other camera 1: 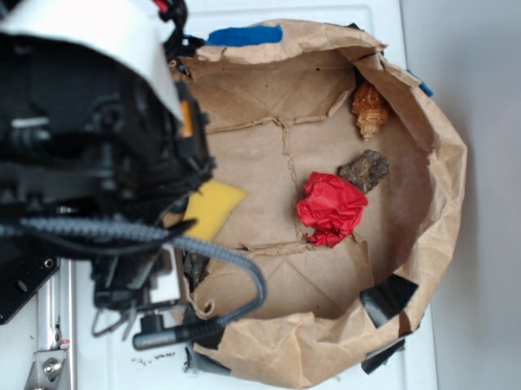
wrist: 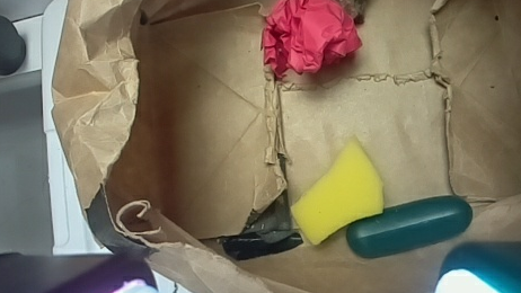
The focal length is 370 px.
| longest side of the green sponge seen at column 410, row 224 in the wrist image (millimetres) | 74 |
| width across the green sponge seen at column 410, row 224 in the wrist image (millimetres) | 26 |
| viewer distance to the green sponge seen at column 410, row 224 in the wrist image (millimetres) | 213 |
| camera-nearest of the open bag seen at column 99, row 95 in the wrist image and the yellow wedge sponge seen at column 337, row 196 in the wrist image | open bag |
